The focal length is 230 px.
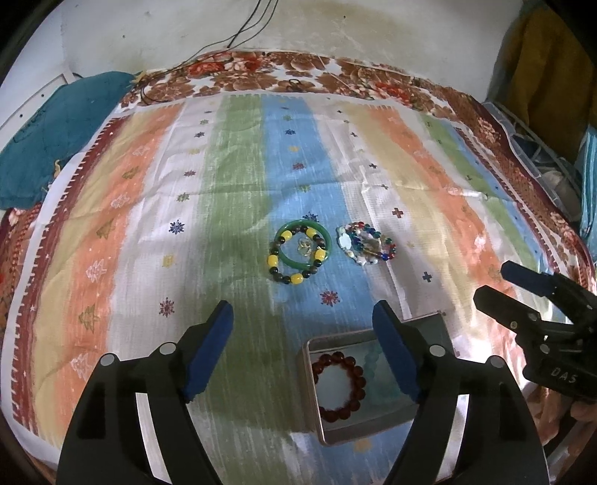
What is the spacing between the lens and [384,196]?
356 mm

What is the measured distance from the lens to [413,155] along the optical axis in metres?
0.472

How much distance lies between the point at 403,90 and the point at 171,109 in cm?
80.7

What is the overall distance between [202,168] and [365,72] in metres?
0.739

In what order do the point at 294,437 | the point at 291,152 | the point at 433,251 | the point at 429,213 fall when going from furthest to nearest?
the point at 291,152
the point at 429,213
the point at 433,251
the point at 294,437

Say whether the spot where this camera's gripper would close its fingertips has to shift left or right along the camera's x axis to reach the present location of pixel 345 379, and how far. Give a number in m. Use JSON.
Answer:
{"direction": "right", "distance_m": 0.045}

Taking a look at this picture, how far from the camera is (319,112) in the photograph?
49.7cm

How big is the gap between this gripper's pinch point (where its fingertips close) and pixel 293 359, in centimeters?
11.5

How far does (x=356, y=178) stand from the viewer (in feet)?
1.214

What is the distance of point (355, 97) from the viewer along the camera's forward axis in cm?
60.9

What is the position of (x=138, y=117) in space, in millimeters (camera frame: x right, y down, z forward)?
(-456, -360, 442)

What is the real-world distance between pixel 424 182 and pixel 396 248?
195 mm

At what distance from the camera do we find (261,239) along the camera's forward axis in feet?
0.954

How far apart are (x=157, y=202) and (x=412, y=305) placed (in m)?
0.389

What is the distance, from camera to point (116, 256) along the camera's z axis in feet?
0.773

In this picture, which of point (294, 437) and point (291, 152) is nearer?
point (294, 437)

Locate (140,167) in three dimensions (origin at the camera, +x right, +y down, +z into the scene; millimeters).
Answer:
(-303, -147, 332)

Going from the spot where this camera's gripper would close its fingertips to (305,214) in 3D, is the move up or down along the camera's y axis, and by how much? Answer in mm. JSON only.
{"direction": "up", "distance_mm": 80}

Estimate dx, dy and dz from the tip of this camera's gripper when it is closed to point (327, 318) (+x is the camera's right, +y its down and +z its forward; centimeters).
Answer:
(2.8, 4.5, 11.3)

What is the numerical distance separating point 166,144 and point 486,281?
0.656m

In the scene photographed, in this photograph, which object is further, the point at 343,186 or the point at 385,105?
the point at 385,105

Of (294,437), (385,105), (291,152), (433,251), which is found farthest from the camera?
(385,105)

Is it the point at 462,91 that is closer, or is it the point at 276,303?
the point at 276,303

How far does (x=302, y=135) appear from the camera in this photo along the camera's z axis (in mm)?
429

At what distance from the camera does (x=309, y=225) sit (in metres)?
0.311

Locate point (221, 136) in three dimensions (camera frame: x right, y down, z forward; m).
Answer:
(-0.160, -0.219, 0.400)

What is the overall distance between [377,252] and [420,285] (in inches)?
2.94
